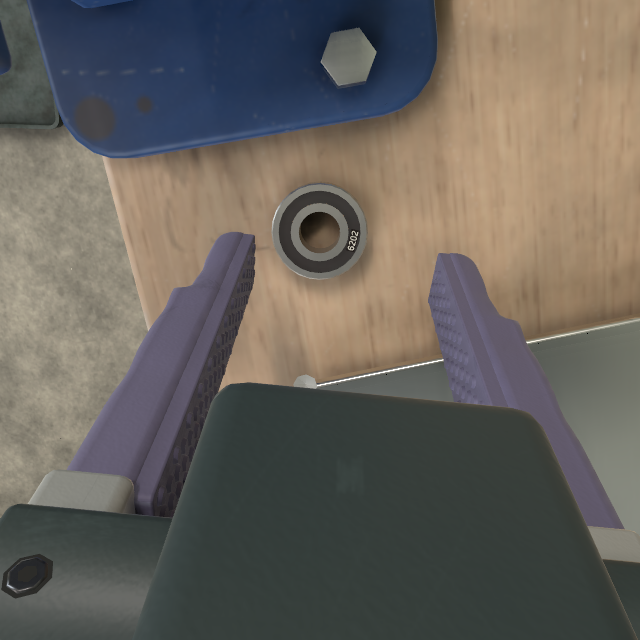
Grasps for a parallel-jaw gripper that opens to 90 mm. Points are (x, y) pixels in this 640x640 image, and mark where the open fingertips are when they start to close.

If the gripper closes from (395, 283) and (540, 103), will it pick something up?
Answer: No

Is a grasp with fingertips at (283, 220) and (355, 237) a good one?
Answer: No

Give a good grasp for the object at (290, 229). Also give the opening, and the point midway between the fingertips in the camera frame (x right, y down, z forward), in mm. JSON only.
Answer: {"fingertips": [[243, 216], [395, 241]], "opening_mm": 58, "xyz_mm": [0, -34, 204]}

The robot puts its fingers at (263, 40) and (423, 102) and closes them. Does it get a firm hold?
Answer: Yes

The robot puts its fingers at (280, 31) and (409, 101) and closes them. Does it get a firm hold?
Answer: Yes

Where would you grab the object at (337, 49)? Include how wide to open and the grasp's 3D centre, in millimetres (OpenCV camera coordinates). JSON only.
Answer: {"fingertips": [[287, 52], [409, 68]], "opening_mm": 39, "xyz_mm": [9, -83, 174]}

